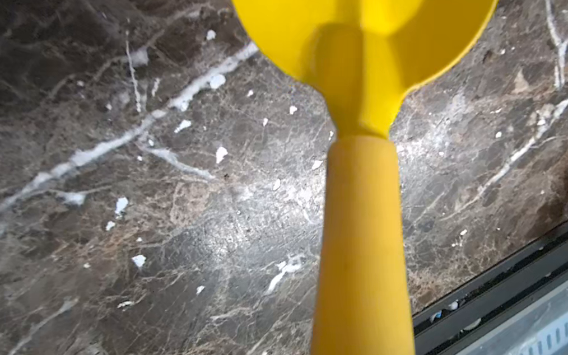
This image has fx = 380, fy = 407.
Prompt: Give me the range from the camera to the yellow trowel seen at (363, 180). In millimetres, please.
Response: 81mm.

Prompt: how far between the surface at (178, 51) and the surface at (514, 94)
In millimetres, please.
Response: 216mm.

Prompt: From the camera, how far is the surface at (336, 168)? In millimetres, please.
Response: 85mm.

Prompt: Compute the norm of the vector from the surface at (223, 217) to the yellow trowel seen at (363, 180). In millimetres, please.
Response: 153mm.

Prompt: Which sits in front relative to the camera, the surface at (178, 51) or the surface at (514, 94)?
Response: The surface at (178, 51).

